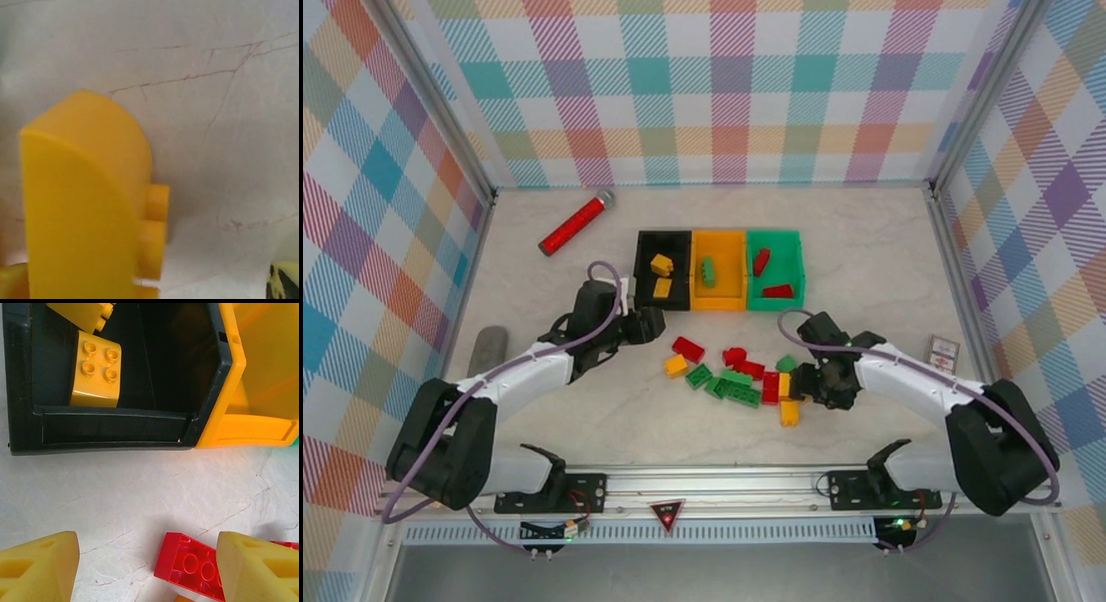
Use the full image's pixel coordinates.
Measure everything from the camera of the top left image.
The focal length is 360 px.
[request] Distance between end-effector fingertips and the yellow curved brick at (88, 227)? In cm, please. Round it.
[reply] My estimate: 4 cm.
